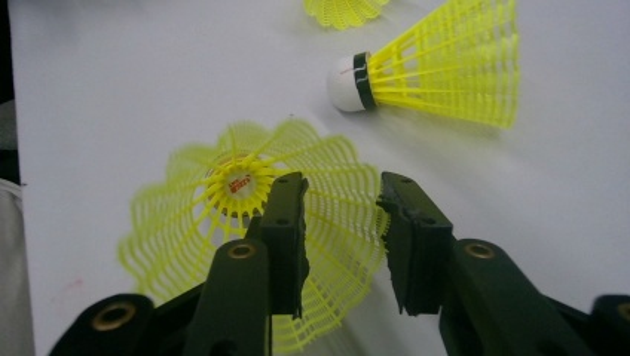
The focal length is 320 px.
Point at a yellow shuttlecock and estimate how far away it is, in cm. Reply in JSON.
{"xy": [443, 71], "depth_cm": 12.8}
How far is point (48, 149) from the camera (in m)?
0.18
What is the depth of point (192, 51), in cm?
21.6
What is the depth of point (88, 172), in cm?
16.8
